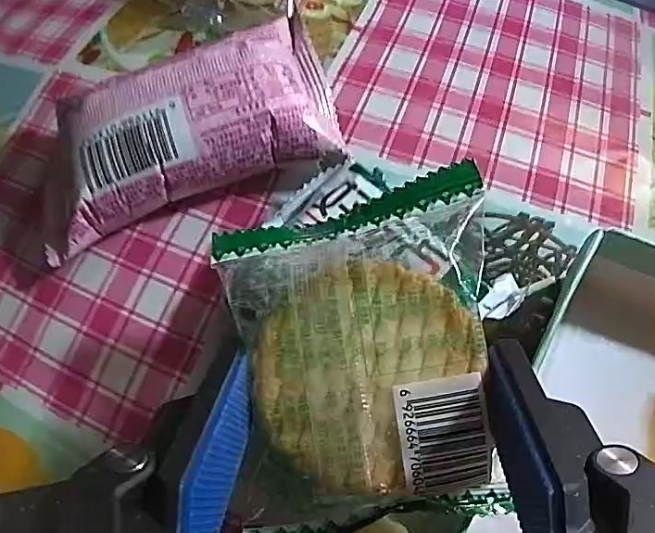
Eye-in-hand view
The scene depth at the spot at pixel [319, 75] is 0.189 m.
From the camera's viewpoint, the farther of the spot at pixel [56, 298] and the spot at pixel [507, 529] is the spot at pixel [56, 298].
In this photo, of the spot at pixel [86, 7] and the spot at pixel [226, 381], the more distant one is the spot at pixel [86, 7].
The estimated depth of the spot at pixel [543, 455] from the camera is 0.081 m.
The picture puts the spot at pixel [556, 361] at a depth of 0.162 m.
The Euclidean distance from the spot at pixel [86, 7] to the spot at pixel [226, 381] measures 0.227 m.
